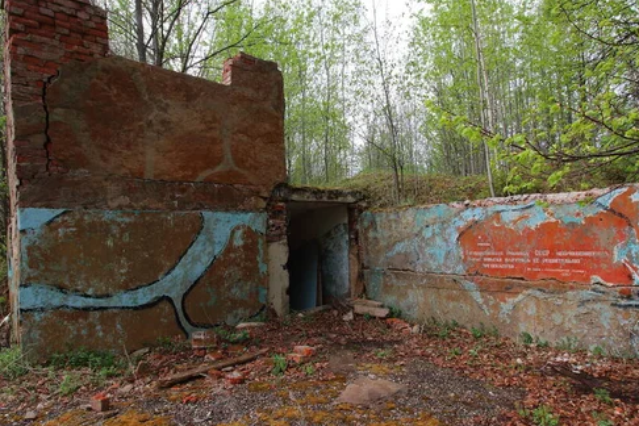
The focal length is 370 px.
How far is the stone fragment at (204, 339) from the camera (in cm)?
507.4
